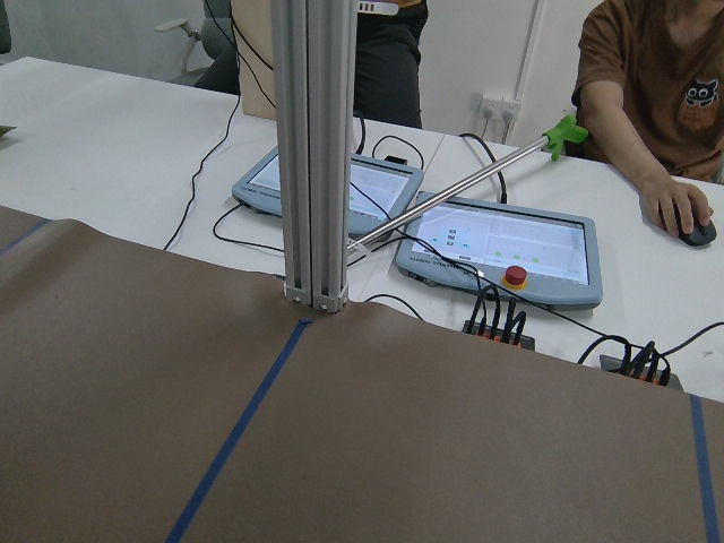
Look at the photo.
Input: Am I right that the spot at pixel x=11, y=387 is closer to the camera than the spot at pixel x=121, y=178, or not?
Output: yep
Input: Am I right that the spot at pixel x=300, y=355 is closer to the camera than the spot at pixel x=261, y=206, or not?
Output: yep
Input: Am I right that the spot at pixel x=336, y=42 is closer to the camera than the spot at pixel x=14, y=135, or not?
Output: yep
